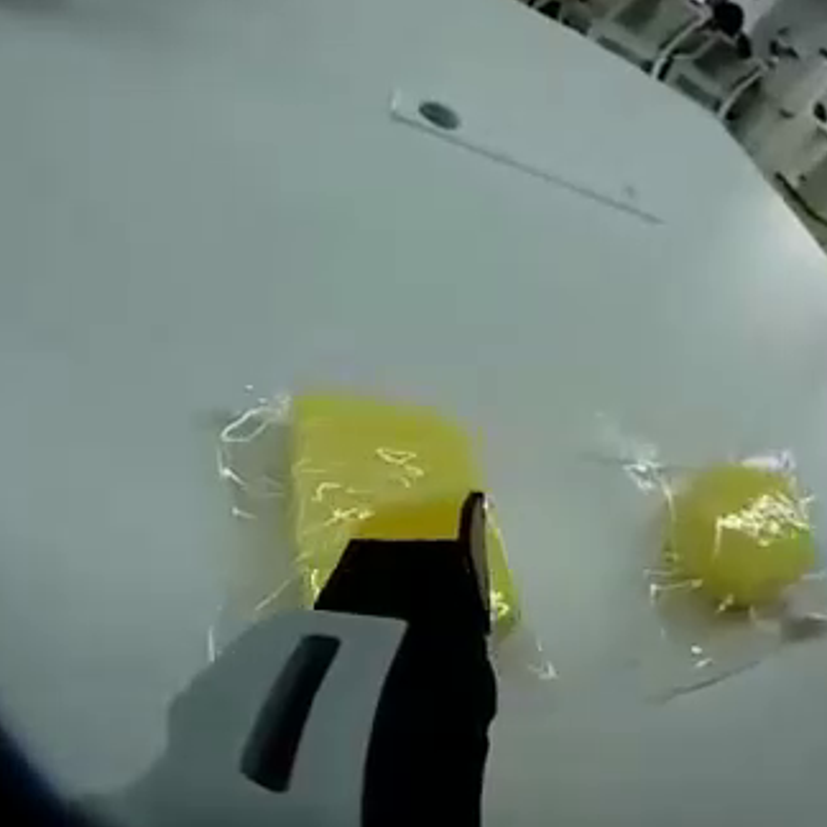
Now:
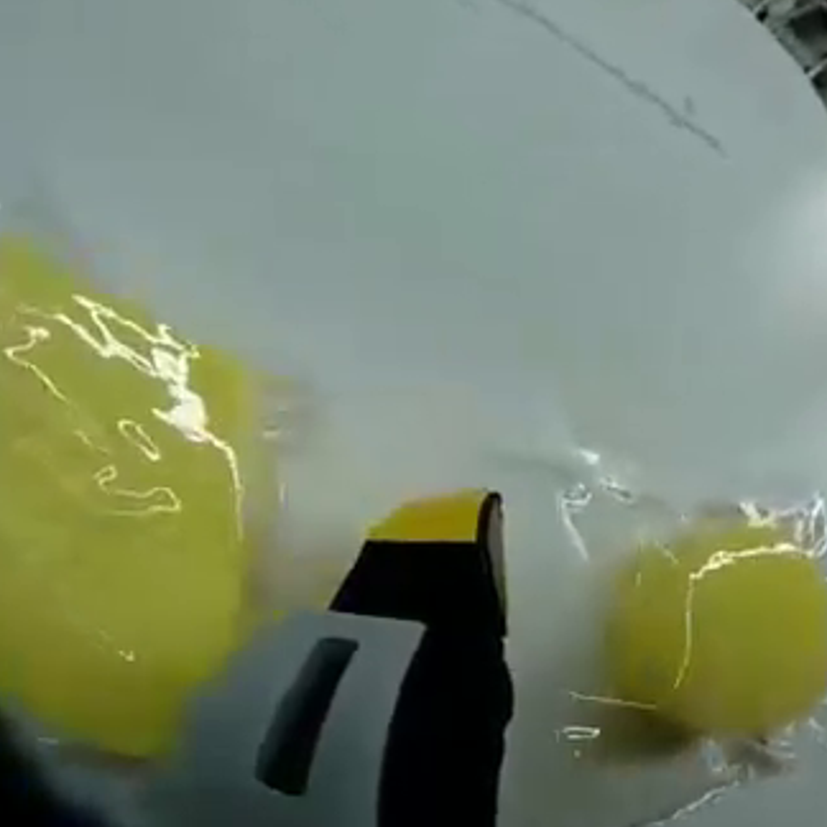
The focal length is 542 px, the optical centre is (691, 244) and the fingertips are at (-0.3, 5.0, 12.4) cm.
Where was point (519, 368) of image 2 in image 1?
[577, 399]
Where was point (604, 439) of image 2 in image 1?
[640, 430]
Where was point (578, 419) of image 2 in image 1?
[619, 422]
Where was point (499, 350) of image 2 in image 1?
[562, 391]
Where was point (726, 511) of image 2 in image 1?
[721, 464]
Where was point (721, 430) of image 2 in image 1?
[713, 416]
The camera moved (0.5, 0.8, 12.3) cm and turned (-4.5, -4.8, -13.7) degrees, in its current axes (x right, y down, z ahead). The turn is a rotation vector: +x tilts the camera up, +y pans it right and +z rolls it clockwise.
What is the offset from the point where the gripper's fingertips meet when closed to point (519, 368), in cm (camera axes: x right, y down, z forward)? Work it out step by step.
Match in image 1: (577, 399)
Lens distortion: small
Without the rotation = (577, 399) rotated by (4.5, 4.8, 13.7) degrees = (598, 327)
Shift in x = 598 - 519 = 79 px
Pixels from centre = 598 - 691 = -93 px
Depth = (focal length * move right - pixels from centre * move ahead) / shift = (542 * 0.5 - (-93) * 12.3) / 79 = (271 - (-1143.9)) / 79 = 1414.9 / 79 = 17.9 cm
Right of the camera ~ -6.0 cm
Down from the camera ~ 4.3 cm
Offset = (right, down, depth) - fingertips = (-6.0, 4.3, 17.9) - (-0.3, 5.0, 12.4) = (-5.7, -0.7, 5.5) cm
Would closing now pinch that exact spot? no
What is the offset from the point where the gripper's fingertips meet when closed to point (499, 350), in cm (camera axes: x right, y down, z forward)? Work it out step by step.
Match in image 1: (562, 391)
Lens distortion: small
Without the rotation = (562, 391) rotated by (4.5, 4.8, 13.7) degrees = (585, 316)
Shift in x = 585 - 499 = 86 px
Pixels from centre = 585 - 691 = -106 px
Depth = (focal length * move right - pixels from centre * move ahead) / shift = (542 * 0.5 - (-106) * 12.3) / 86 = (271 - (-1303.8)) / 86 = 1574.8 / 86 = 18.3 cm
Right of the camera ~ -6.9 cm
Down from the camera ~ 3.8 cm
Offset = (right, down, depth) - fingertips = (-6.9, 3.8, 18.3) - (-0.3, 5.0, 12.4) = (-6.6, -1.2, 5.9) cm
Would closing now pinch that exact spot? no
